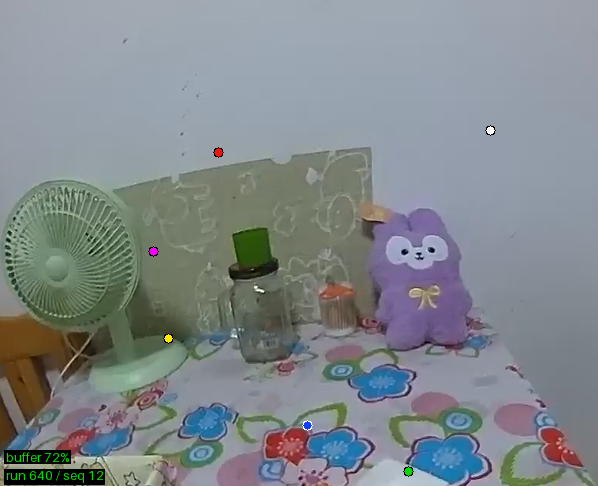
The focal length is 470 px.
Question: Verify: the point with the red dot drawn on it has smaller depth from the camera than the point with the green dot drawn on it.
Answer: No

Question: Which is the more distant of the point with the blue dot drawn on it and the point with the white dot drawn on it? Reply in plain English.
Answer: Of the point with the blue dot drawn on it and the point with the white dot drawn on it, the camera is farther from the point with the white dot drawn on it.

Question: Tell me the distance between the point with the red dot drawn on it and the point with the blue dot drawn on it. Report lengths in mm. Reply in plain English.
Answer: A straight line from the point with the red dot drawn on it to the point with the blue dot drawn on it would be 471 mm long.

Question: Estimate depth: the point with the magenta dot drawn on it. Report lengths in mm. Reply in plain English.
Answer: Relative to the camera, the point with the magenta dot drawn on it sits at a depth of 814 mm.

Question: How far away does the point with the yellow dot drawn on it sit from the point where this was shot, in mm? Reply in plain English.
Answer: The distance between the lens and the point with the yellow dot drawn on it is 792 mm.

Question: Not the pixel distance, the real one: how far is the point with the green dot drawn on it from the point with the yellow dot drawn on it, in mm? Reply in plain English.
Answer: The real-world distance between the point with the green dot drawn on it and the point with the yellow dot drawn on it is approximately 543 mm.

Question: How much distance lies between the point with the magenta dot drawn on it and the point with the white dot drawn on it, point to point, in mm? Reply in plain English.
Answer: In the real scene, the point with the magenta dot drawn on it and the point with the white dot drawn on it are separated by 601 mm, point to point.

